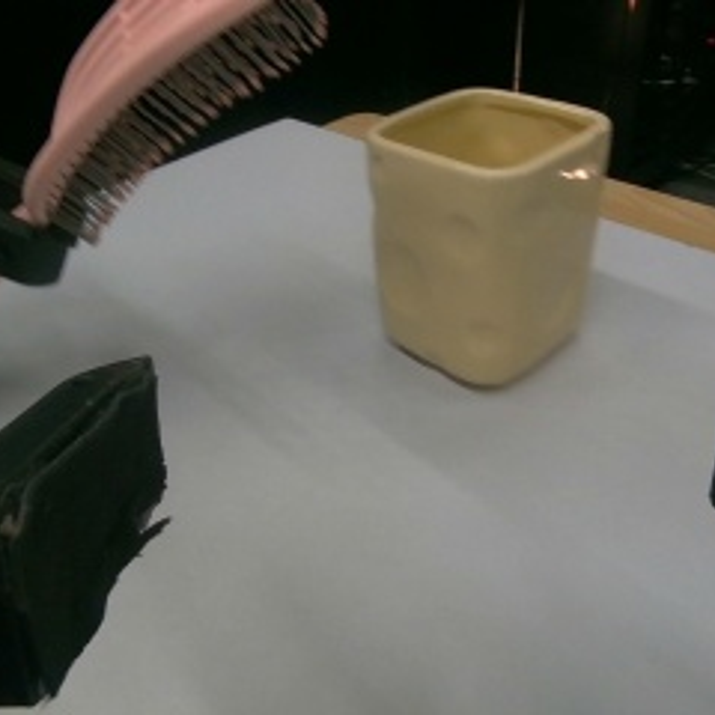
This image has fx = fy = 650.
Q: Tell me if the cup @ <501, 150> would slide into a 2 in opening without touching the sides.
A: No.
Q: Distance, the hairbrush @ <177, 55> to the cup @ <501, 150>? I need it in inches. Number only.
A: 6.9
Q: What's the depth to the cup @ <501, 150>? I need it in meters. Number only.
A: 0.316
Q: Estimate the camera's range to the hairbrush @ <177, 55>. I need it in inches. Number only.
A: 7.6
